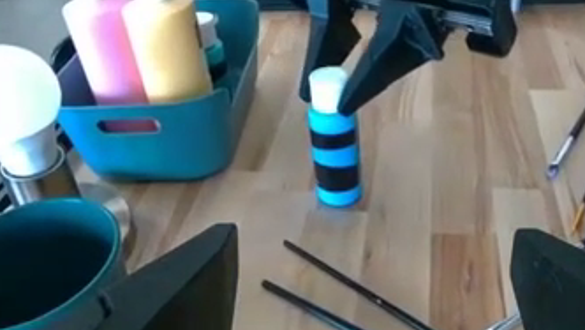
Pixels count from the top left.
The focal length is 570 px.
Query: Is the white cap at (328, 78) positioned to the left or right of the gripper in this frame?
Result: left
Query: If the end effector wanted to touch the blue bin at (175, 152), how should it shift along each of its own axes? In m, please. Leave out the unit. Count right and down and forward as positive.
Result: [-0.128, 0.084, 0.311]
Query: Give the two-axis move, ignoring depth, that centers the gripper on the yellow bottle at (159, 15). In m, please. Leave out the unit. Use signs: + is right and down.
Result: [-0.127, -0.018]
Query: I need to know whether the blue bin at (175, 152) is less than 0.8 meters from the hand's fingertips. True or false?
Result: true
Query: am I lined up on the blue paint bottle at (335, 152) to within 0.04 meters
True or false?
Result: false
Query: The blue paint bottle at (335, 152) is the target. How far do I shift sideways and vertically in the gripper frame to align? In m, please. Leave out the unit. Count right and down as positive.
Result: [-0.007, 0.071]
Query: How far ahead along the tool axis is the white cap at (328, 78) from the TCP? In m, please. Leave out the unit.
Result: 0.270
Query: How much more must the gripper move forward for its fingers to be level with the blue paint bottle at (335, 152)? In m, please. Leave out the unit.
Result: 0.272
